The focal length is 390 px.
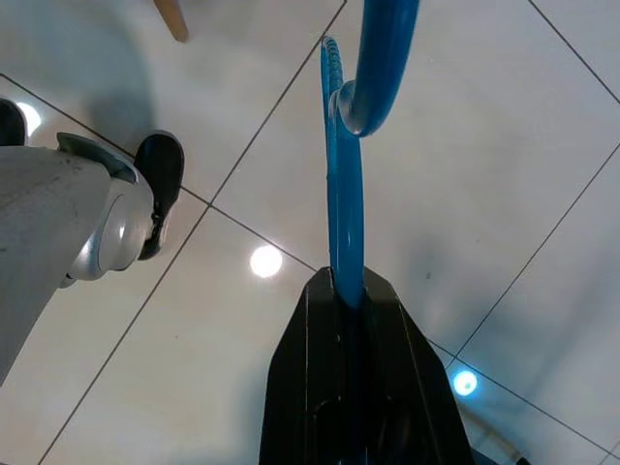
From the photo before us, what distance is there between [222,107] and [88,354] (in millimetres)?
455

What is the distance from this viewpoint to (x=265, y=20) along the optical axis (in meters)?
0.56

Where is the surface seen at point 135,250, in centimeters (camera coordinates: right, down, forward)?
(-17.8, 2.4, 39.3)

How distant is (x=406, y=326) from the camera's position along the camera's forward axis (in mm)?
76

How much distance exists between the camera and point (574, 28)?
0.67 m

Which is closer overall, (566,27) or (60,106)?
(60,106)

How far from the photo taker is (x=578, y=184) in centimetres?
74.6

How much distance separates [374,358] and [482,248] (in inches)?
29.03

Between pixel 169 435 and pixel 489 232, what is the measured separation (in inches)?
27.42

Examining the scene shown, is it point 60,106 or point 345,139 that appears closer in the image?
point 345,139

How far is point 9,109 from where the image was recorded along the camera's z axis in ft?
1.76

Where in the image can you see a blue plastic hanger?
(347, 184)

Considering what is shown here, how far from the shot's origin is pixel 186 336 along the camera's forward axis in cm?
66.4

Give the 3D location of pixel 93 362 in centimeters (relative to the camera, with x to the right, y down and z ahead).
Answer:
(-36.0, 22.5, 64.0)

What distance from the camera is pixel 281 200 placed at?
645 millimetres

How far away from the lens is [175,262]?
2.088 ft

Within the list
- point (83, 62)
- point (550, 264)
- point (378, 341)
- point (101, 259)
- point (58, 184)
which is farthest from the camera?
point (550, 264)

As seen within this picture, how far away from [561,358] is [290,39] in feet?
2.84
